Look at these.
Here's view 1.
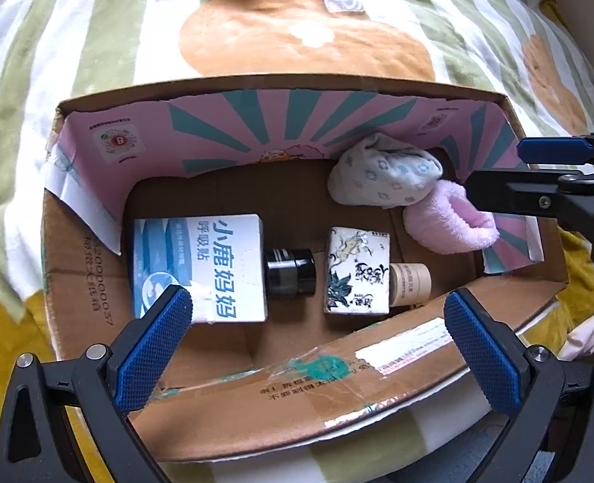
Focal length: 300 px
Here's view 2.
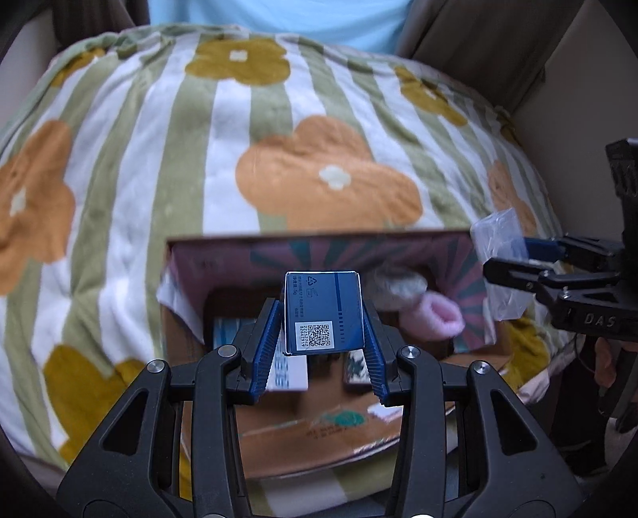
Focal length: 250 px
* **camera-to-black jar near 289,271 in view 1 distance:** 19.2 centimetres
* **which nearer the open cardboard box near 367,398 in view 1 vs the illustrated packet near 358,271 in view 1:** the open cardboard box
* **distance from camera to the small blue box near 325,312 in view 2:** 10.3 centimetres
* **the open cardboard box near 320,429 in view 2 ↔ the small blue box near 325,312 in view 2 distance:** 13.9 centimetres
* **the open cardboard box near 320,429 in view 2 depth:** 16.2 centimetres
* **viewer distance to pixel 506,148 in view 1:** 19.6 centimetres
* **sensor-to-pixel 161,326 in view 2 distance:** 12.8 centimetres
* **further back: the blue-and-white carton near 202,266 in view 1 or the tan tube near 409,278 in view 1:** the tan tube
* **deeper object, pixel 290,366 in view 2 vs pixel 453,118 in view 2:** pixel 453,118 in view 2
